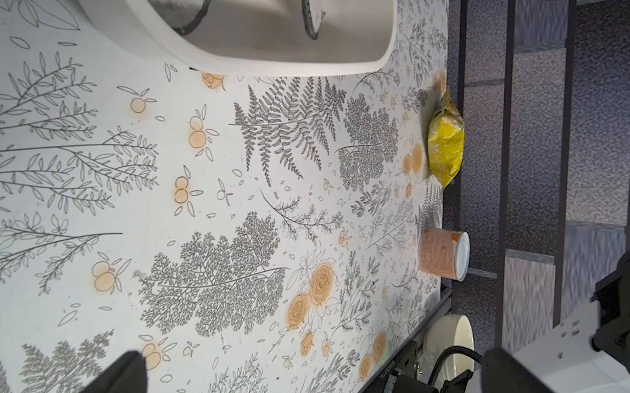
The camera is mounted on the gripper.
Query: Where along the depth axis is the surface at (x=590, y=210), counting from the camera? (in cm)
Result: 59.4 centimetres
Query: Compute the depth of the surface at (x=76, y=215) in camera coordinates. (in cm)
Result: 17.6 centimetres
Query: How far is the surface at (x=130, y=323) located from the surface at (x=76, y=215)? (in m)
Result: 0.069 metres
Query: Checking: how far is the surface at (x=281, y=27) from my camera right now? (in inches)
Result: 10.7 inches
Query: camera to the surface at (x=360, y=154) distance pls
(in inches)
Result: 15.9 inches
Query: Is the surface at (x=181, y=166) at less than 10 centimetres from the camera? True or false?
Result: false
